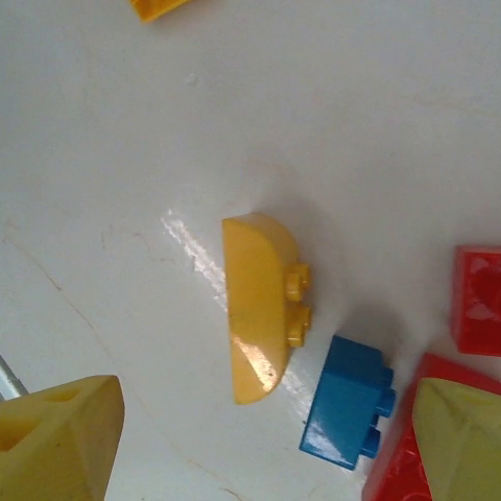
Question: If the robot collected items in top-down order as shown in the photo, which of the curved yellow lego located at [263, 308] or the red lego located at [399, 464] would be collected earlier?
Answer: the curved yellow lego

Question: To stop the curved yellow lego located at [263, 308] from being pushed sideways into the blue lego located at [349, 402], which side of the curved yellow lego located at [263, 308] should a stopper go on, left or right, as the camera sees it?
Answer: right

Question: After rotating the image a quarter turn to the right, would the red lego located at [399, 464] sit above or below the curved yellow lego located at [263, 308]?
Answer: below

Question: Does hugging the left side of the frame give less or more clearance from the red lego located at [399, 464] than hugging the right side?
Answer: more

